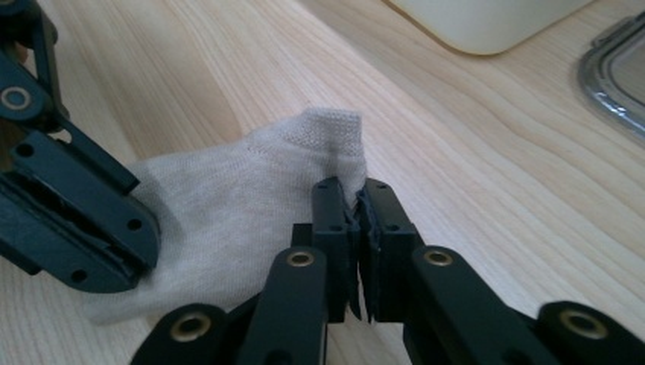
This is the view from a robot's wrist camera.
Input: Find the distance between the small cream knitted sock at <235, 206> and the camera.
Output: 9.1 centimetres.
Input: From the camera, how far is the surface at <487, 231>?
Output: 12.6 centimetres.
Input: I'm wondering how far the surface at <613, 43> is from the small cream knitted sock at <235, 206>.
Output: 21.5 centimetres.
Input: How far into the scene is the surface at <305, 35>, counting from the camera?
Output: 18.1 centimetres.
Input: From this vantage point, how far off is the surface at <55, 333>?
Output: 10.4 centimetres.
